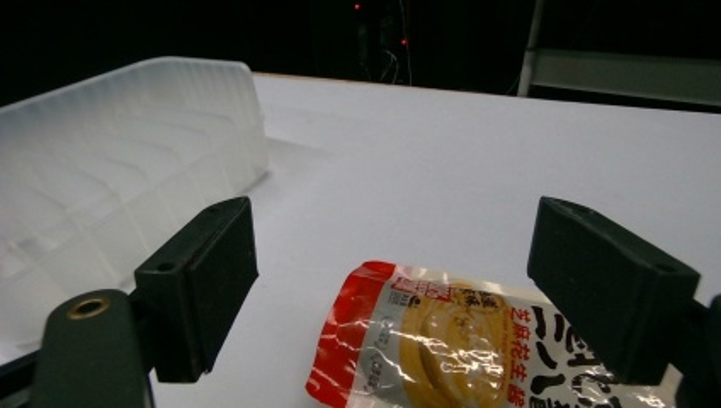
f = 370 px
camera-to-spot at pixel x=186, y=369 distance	7.0 cm
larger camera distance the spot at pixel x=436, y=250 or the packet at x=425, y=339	the spot at pixel x=436, y=250
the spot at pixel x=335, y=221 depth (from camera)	27.4 cm
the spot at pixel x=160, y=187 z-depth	24.0 cm
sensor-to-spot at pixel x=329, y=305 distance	21.4 cm
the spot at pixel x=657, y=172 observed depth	28.6 cm
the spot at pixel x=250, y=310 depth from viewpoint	21.6 cm
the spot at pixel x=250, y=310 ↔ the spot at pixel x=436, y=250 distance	12.0 cm
